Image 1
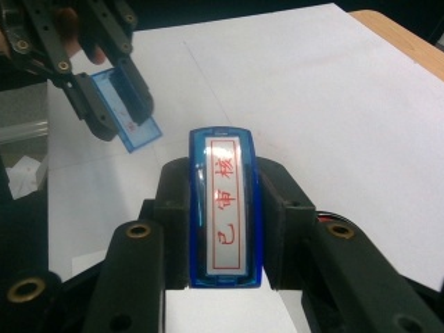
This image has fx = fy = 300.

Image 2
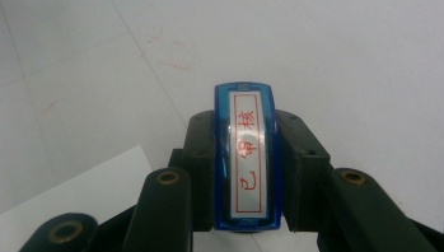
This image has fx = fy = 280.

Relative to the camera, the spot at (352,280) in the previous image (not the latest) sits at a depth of 2.2in.
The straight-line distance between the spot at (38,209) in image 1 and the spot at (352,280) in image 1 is 13.9in.
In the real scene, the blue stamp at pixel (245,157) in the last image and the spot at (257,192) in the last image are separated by 0.4in, point to point.
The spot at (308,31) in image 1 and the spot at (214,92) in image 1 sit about 8.5in from each other.
